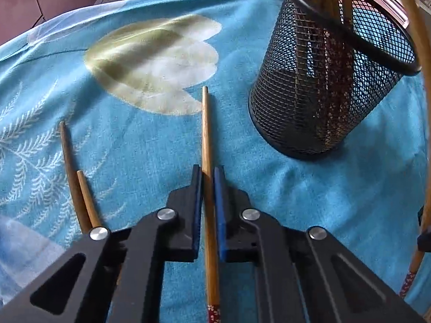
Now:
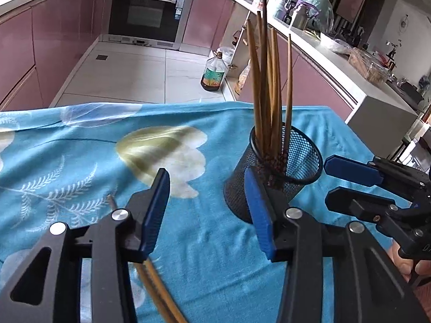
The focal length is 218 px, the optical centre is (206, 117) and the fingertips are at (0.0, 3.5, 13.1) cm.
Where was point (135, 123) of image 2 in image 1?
[115, 21]
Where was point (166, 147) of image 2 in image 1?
[156, 42]
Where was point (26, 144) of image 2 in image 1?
out of view
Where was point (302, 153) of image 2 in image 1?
[378, 31]
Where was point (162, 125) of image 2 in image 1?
[155, 18]
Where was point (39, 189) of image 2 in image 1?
out of view
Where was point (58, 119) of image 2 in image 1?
[24, 43]
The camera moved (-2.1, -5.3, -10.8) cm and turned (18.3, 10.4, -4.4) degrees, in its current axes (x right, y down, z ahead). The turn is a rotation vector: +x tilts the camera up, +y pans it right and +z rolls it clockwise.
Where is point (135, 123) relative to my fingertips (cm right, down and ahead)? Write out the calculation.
Same point in image 1: (115, 21)
Lens distortion: too large to triangulate
Estimated depth ≈ 30.7 cm
Right of the camera ≈ -10.4 cm
Down from the camera ≈ 0.8 cm
From the fingertips = (right, down, depth) - fingertips = (-10.4, 0.8, 30.7) - (0.0, 3.5, 13.1) = (-10.4, -2.7, 17.6) cm
Between the fingers? no
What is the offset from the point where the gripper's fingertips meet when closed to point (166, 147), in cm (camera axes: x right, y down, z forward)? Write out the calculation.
Same point in image 1: (156, 42)
Lens distortion: small
With the camera's turn undone = (156, 42) rotated by (-18.3, -10.4, 4.4) degrees = (120, 107)
Disparity in x = 120 - 166 = -46 px
Pixels from centre = 120 - 206 = -86 px
Depth = (focal length × move right - pixels from centre × move ahead) / disparity = (218 × (-2.1) - (-86) × (-10.8)) / (-46) = (-457.8 - 928.8) / (-46) = -1386.6 / (-46) = 30.1 cm
Right of the camera ≈ -5.7 cm
Down from the camera ≈ 4.2 cm
From the fingertips = (right, down, depth) - fingertips = (-5.7, 4.2, 30.1) - (0.0, 3.5, 13.1) = (-5.7, 0.7, 17.0) cm
Between the fingers? no
